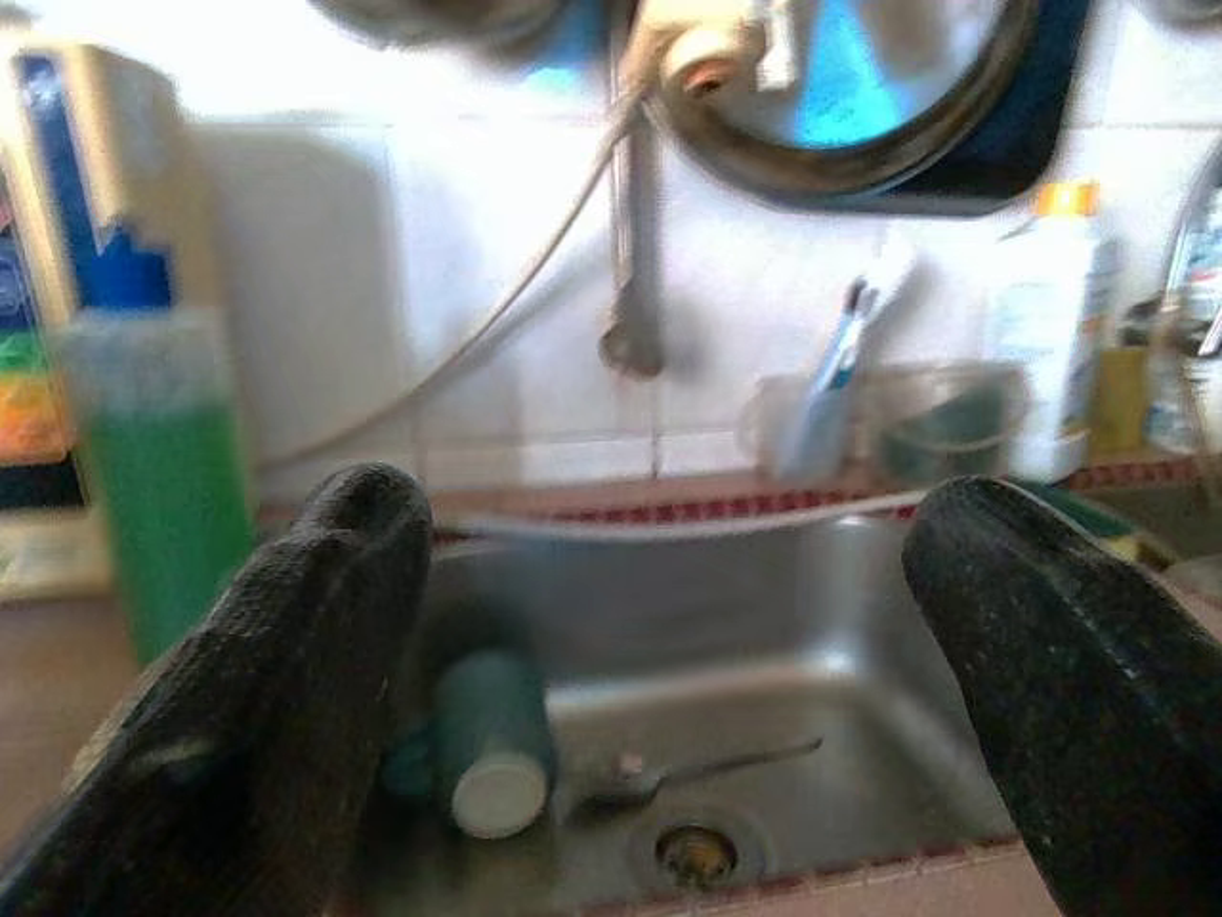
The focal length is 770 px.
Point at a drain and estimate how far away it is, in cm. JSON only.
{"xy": [692, 853], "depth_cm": 47.2}
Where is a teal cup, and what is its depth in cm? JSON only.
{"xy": [485, 736], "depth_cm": 46.5}
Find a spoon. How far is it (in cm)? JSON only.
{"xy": [695, 770], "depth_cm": 53.3}
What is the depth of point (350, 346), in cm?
56.0
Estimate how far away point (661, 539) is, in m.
0.552
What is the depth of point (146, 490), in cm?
31.2
